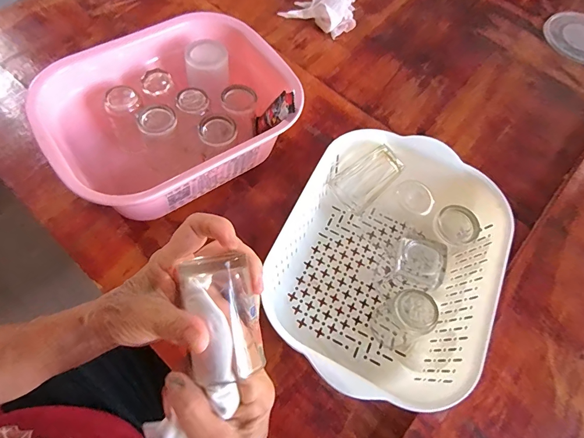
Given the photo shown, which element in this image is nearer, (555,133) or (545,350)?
(545,350)

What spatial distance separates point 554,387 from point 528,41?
0.618 meters

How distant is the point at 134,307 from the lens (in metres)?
0.254

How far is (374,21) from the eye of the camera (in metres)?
0.719

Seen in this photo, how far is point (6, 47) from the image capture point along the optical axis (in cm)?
59.7

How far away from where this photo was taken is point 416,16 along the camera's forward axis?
2.431 ft

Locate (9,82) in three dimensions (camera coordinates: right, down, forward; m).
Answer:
(-0.456, -0.219, 0.565)

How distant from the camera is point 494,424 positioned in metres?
0.409

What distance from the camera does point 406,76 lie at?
2.167 ft

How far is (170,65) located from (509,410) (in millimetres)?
596

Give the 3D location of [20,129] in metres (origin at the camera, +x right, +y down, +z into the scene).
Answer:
(-0.402, -0.132, 0.519)

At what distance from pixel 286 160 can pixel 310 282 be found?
0.192m

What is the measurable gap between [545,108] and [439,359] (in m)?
0.501

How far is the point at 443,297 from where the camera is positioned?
0.458 metres

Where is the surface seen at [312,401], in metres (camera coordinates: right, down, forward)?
(0.022, 0.203, 0.414)

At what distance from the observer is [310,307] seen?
0.457m

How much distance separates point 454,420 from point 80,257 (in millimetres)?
475

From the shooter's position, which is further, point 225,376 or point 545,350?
point 545,350

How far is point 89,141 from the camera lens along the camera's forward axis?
505mm

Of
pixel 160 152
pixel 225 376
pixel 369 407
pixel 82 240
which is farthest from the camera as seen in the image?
pixel 160 152

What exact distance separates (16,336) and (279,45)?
590 mm

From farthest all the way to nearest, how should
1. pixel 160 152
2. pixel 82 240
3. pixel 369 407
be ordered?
1. pixel 160 152
2. pixel 82 240
3. pixel 369 407

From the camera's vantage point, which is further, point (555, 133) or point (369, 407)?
point (555, 133)
